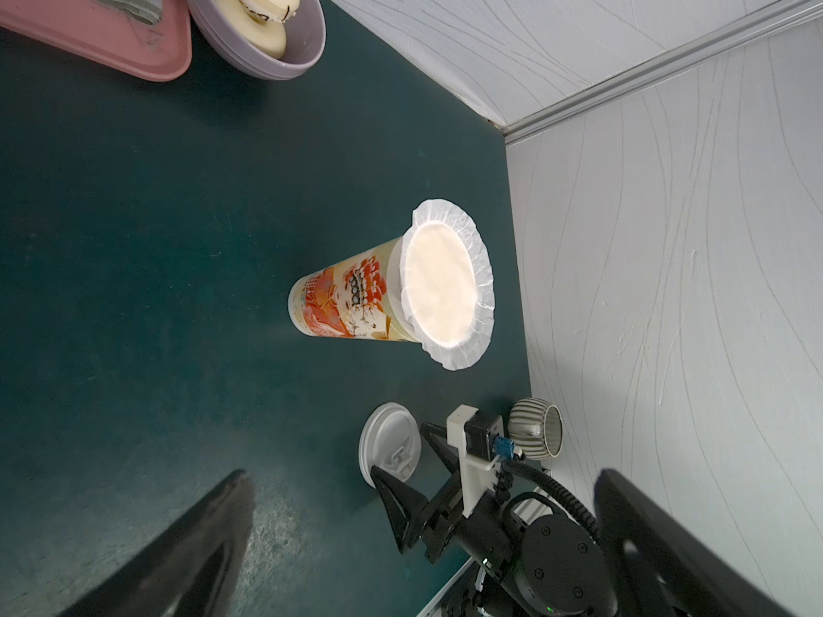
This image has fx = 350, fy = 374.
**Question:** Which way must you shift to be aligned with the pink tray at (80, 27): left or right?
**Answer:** left

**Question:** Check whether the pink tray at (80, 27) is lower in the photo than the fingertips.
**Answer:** no

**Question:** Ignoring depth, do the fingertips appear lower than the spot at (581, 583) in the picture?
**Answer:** no

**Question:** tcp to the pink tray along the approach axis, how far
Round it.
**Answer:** 23 centimetres

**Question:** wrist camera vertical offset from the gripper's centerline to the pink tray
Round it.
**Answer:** up 14 centimetres

